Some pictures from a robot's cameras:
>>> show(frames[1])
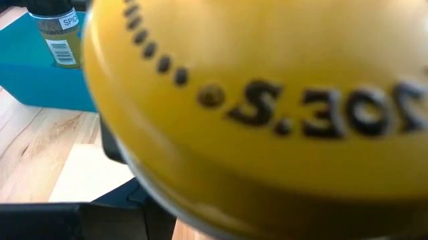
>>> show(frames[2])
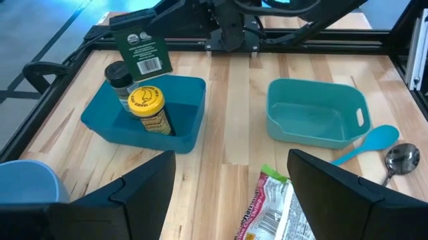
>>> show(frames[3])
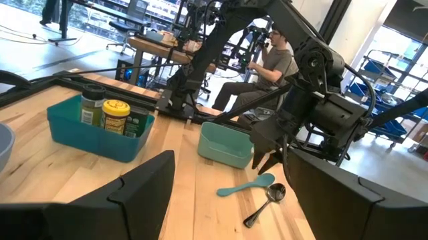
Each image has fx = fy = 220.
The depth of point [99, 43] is 404.9 cm.
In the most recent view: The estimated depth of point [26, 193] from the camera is 31.7 cm.
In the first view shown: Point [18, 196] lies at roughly 19.2 cm from the camera.
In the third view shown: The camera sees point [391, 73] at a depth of 385.3 cm.
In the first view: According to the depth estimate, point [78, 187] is 20.2 cm from the camera.
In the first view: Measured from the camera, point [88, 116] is 25.9 cm away.
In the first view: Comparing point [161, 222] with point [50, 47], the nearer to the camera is point [161, 222].
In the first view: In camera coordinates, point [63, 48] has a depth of 26.2 cm.
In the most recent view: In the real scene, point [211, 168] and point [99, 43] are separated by 443.9 cm, point to point.
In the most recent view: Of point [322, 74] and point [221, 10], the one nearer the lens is point [322, 74].
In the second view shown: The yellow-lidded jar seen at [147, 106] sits 29.2 cm from the camera.
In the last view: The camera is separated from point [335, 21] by 62.6 cm.
